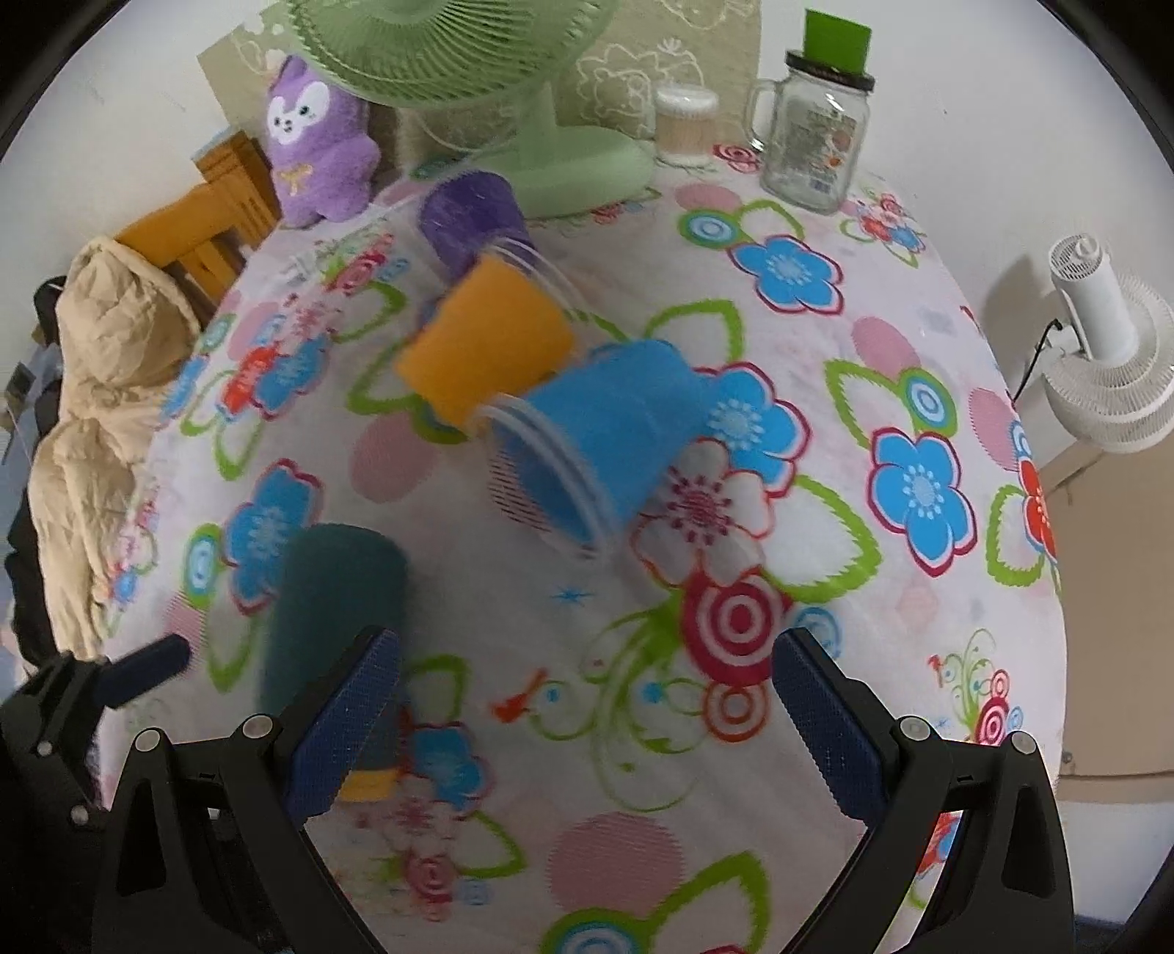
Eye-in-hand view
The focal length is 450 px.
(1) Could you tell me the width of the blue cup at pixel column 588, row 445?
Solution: 5.7 centimetres
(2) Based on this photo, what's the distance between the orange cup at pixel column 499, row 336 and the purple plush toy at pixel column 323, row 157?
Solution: 35.4 centimetres
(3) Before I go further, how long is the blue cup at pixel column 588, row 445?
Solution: 9.3 centimetres
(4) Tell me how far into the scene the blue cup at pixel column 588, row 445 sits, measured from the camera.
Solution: 14.8 centimetres
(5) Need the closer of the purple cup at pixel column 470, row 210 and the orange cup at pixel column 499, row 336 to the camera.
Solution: the orange cup
